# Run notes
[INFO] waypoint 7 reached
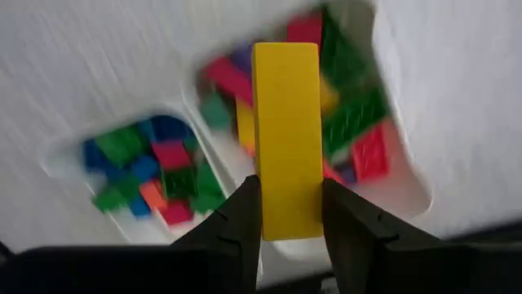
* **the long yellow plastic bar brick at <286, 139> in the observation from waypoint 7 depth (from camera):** 9.9 centimeters
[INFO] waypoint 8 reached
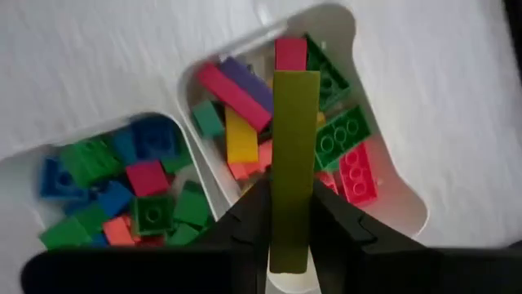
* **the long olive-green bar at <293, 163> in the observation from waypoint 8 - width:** 1.4 centimeters
